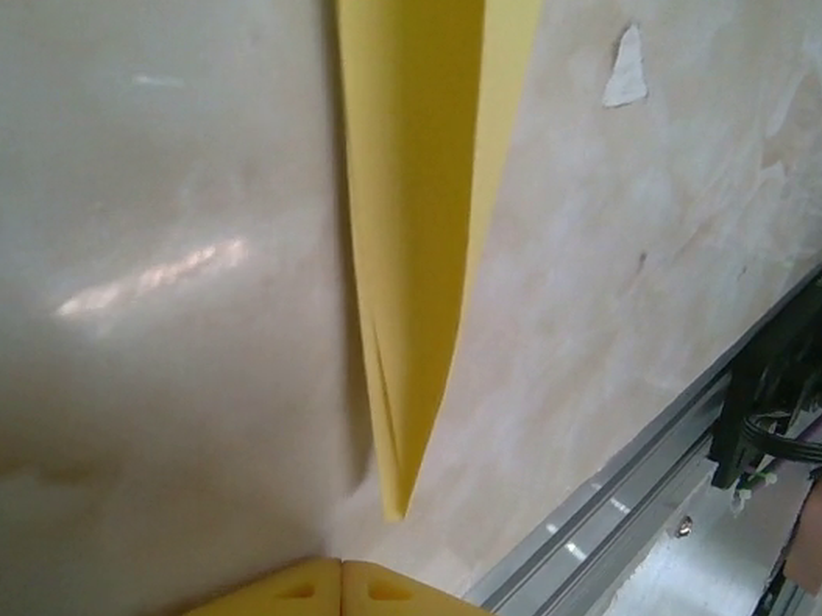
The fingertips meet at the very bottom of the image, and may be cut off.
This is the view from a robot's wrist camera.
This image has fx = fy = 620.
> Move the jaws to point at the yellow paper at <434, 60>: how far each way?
Move the gripper 0.9 cm right and 7.3 cm up.
